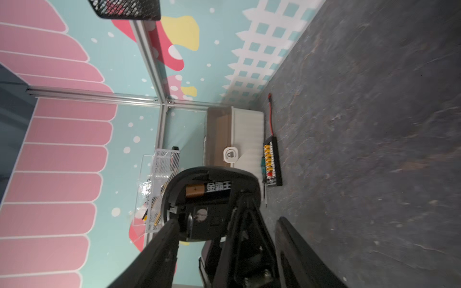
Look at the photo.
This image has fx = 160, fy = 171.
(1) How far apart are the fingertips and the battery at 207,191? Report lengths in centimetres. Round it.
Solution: 5
